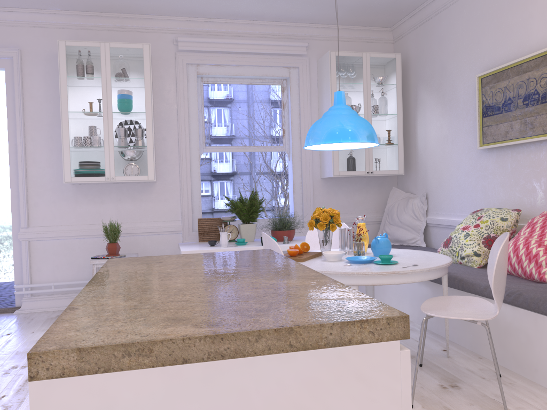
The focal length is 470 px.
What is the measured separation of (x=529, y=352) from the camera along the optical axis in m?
2.62

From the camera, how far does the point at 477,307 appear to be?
2.55 meters

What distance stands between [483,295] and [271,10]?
11.2 feet

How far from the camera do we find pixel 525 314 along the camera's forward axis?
264 cm

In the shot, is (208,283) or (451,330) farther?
(451,330)

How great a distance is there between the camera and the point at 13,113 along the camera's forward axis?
4.64m

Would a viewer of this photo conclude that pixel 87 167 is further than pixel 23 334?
Yes

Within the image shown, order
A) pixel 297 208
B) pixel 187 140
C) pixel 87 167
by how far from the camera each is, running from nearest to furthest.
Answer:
pixel 87 167
pixel 187 140
pixel 297 208

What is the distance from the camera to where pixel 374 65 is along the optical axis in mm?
5031

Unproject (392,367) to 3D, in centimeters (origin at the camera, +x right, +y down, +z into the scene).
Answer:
(22, 30, 88)

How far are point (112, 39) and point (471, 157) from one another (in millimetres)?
3660

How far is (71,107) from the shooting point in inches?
171

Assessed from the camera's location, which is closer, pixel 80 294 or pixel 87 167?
pixel 80 294

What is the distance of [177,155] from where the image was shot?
4.96 m

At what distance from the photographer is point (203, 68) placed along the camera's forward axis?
199 inches

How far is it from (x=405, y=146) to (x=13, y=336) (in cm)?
425

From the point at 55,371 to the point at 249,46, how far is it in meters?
4.71

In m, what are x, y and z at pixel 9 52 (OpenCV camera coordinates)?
(-2.54, -1.47, 4.56)

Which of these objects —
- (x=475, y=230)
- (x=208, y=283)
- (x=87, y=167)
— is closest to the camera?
(x=208, y=283)

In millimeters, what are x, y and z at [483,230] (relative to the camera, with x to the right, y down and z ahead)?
(1583, 191, 3568)

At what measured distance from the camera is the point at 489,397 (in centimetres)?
242

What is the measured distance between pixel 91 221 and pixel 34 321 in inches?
42.0

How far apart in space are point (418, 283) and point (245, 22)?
3.22m
